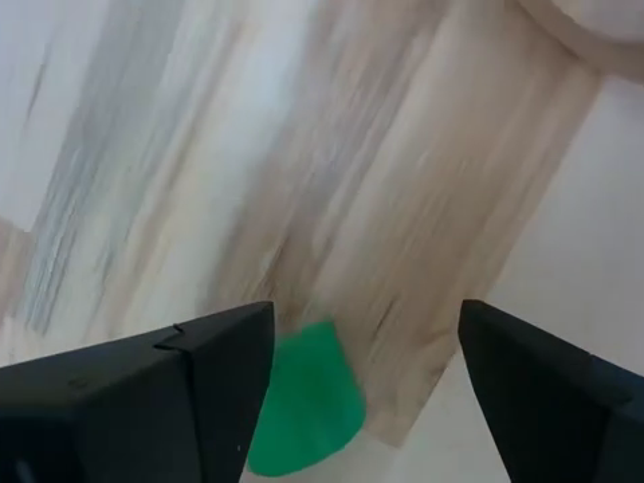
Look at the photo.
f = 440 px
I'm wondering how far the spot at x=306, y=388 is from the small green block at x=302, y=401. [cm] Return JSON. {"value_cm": 0.4}
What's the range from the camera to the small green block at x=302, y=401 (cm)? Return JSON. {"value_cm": 11.7}
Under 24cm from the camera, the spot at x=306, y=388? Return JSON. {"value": true}
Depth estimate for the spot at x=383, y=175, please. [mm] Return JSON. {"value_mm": 121}
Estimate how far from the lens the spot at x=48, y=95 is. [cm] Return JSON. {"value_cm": 13.3}
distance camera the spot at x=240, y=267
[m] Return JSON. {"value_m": 0.130}
